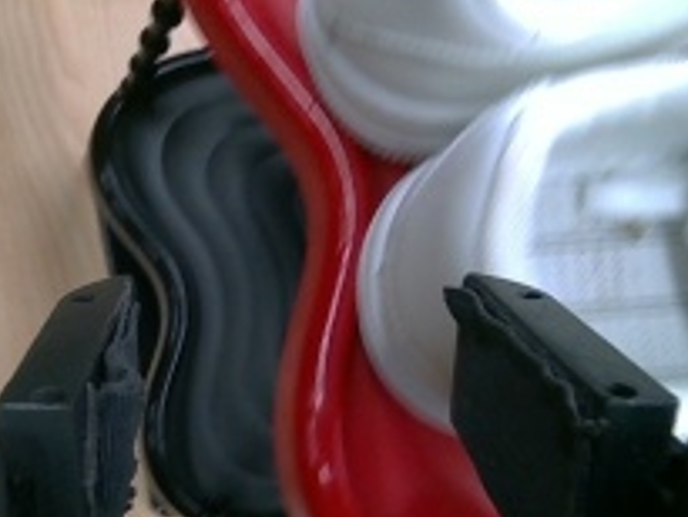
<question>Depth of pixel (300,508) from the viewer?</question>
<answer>8.2 inches.</answer>
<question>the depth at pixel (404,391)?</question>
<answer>8.4 inches.</answer>
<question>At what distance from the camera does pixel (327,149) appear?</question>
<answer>9.2 inches.</answer>
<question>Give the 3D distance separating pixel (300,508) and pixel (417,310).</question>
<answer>2.7 inches.</answer>
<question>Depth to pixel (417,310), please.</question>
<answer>7.6 inches.</answer>
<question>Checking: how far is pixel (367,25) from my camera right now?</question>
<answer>6.9 inches.</answer>
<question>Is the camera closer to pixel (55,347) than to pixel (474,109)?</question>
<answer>Yes.</answer>
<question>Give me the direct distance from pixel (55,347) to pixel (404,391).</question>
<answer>5.8 inches.</answer>
